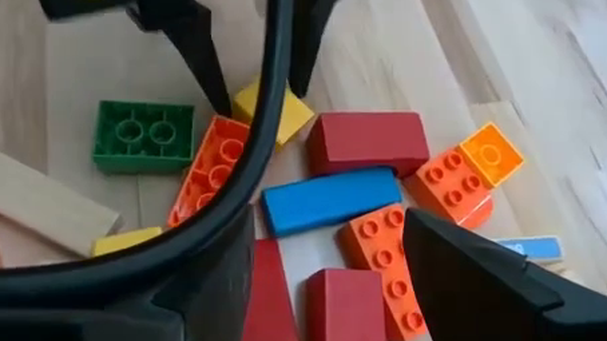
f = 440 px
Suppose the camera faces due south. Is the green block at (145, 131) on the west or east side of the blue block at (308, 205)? east
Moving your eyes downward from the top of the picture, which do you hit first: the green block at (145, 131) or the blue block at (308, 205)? the green block
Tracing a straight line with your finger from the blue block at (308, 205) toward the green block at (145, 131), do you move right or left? left
